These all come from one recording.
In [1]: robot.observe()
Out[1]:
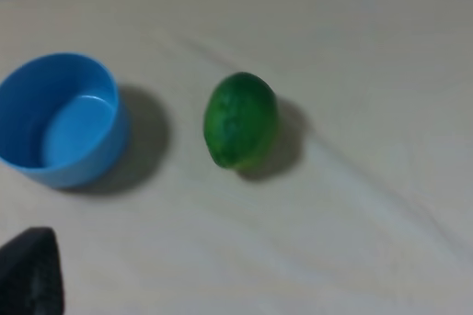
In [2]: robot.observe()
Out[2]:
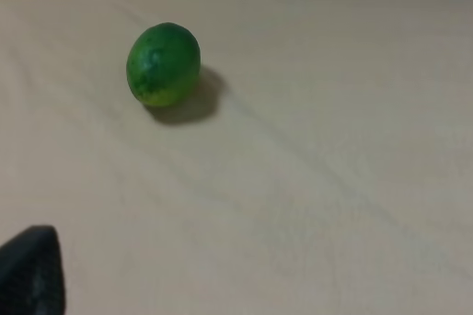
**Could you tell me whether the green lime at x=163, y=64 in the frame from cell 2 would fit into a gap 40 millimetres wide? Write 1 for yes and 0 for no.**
0

